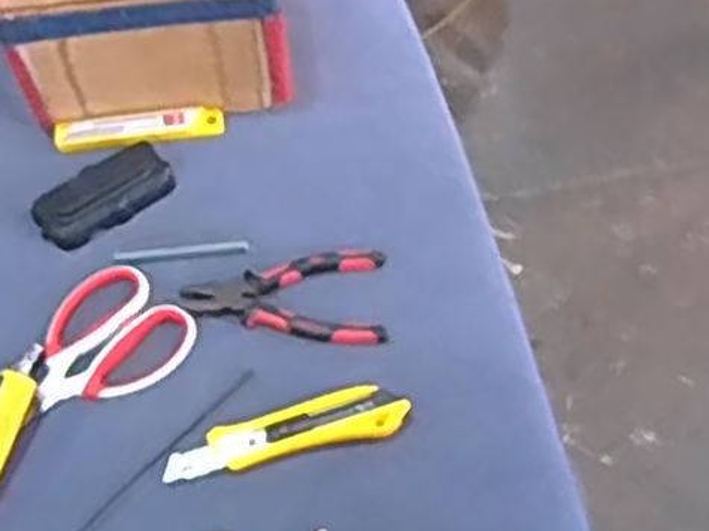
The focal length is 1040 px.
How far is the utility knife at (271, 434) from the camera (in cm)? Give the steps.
Edge pixels: (167, 460), (411, 403)
True span across the line of sight ≈ 17.7 cm
Apparent span = √((411 − 167)² + (460 − 403)²) = 251 px
Depth = focal length × true span / apparent span = 1040 × 17.7 / 251 = 73.3 cm
